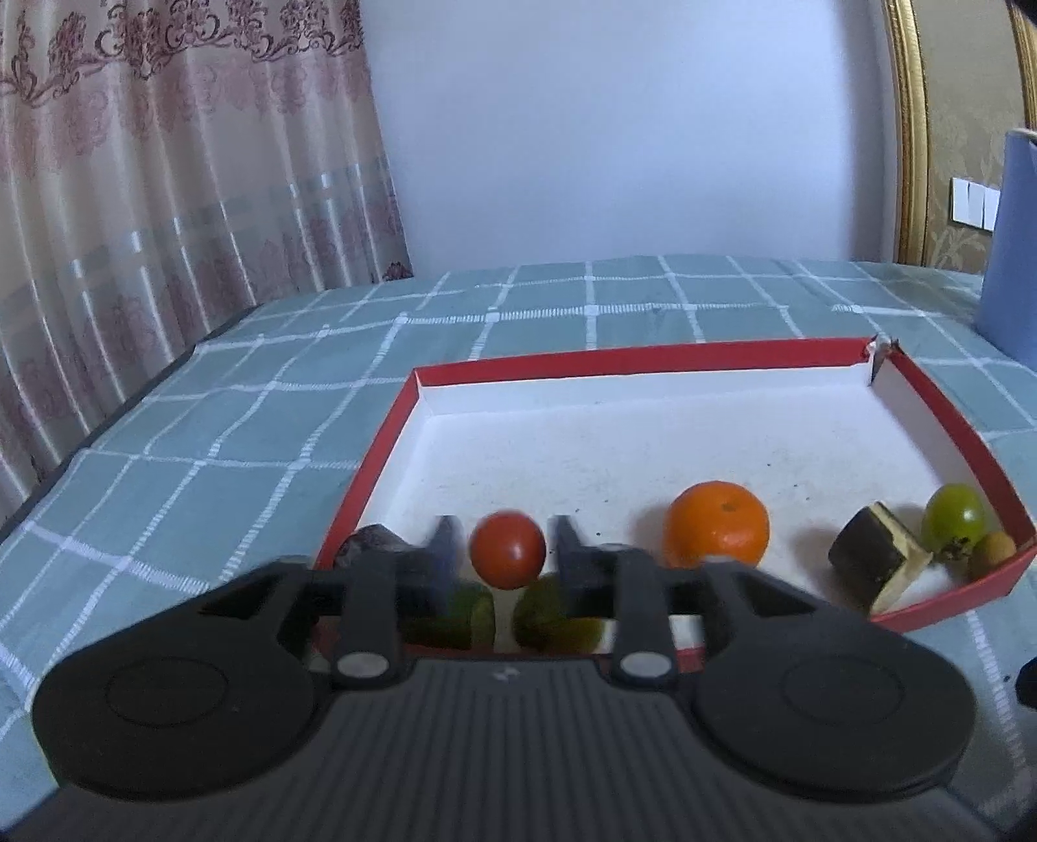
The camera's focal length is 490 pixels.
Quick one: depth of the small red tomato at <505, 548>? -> About 139 mm
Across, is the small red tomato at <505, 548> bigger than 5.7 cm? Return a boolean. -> False
